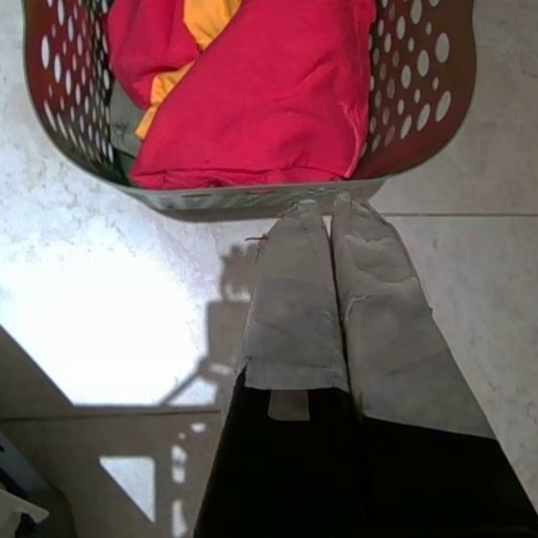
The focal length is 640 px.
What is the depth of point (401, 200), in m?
0.733
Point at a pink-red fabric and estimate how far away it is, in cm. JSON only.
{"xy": [260, 121], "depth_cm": 53.4}
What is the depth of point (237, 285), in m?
0.690
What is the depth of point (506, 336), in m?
0.735
